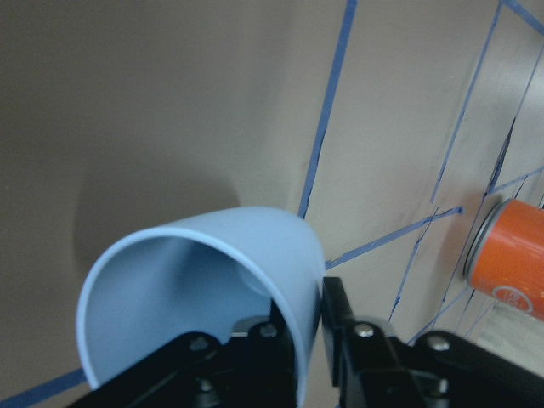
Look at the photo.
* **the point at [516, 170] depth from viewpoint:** 0.73 m.
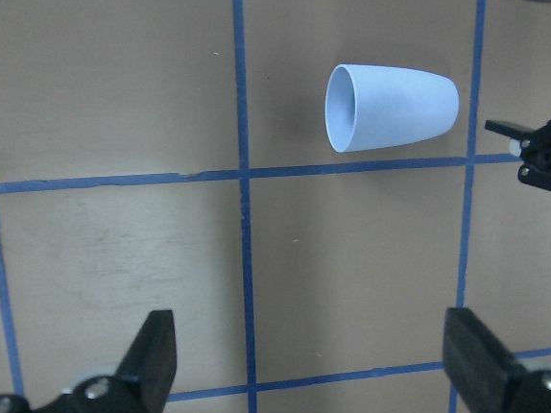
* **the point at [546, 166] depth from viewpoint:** 0.33 m.
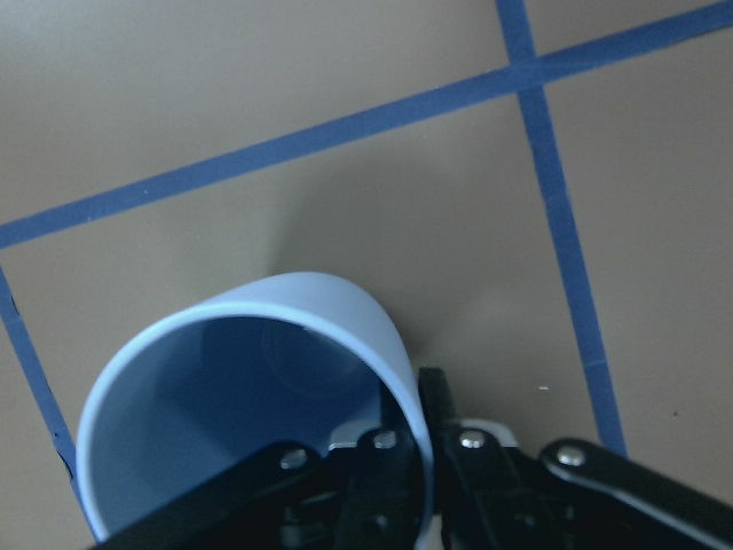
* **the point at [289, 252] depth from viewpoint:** 0.22 m.
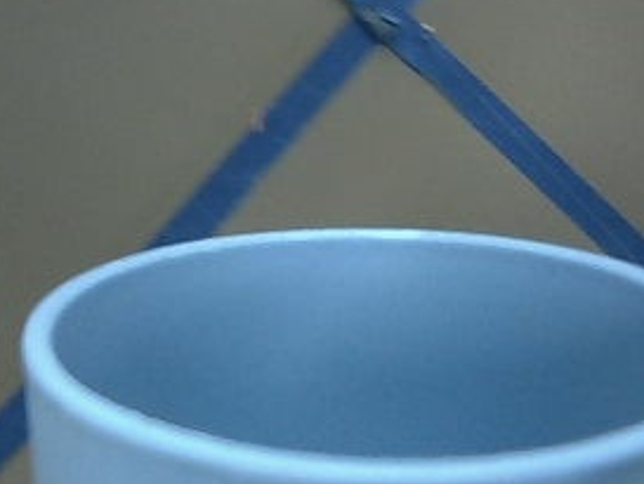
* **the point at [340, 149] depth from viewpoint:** 0.26 m.
